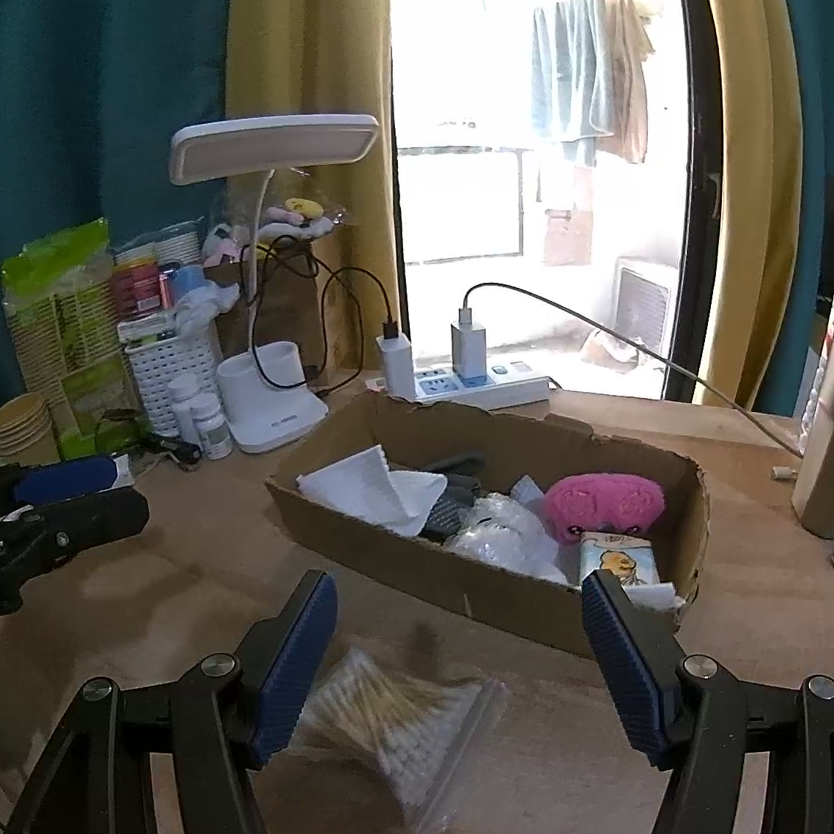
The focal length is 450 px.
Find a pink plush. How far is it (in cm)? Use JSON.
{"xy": [584, 501], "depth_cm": 26.9}
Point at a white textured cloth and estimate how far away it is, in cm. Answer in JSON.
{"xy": [360, 488], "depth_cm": 27.1}
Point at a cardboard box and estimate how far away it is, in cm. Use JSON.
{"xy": [552, 448], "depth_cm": 30.9}
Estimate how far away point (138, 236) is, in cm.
49.1
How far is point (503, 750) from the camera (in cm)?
18.9
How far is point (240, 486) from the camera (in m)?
0.375
